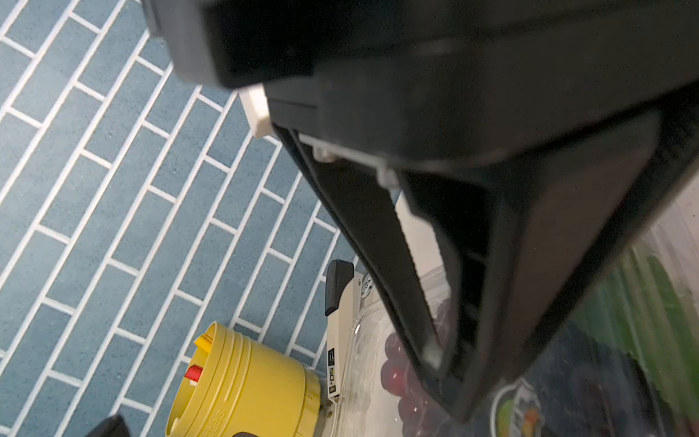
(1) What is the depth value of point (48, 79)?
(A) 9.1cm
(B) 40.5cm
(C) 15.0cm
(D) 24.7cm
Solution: (B)
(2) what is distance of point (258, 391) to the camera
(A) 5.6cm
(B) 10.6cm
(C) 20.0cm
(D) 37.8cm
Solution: (D)
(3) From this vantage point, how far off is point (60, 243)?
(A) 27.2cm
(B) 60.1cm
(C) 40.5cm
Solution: (C)
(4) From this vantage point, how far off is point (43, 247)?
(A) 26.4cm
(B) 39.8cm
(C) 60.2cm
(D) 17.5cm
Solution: (B)
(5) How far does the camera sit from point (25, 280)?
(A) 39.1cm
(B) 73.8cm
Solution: (A)
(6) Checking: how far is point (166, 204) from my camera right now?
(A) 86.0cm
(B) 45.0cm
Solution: (B)
